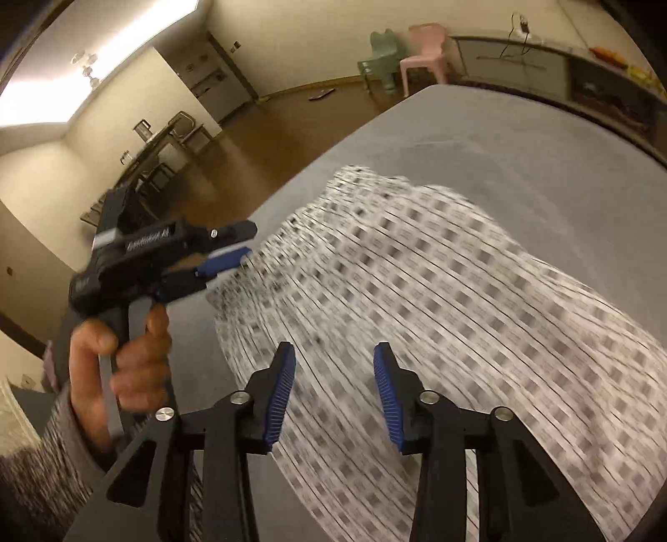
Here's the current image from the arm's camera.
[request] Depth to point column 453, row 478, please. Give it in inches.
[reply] 1.8 inches
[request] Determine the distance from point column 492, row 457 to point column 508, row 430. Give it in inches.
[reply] 0.4 inches
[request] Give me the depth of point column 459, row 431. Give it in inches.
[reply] 2.4 inches
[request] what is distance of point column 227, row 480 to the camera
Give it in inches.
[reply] 1.8 inches
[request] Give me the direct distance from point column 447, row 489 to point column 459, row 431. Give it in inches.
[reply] 0.9 inches
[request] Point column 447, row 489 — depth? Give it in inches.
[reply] 1.7 inches
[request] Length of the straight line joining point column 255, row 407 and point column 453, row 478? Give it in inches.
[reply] 2.6 inches
